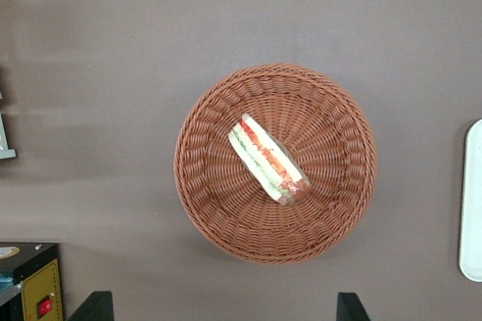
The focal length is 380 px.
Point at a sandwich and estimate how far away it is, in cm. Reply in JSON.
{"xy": [268, 158], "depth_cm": 50.1}
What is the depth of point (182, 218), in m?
0.624
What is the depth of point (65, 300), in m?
0.654
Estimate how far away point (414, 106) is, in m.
0.583
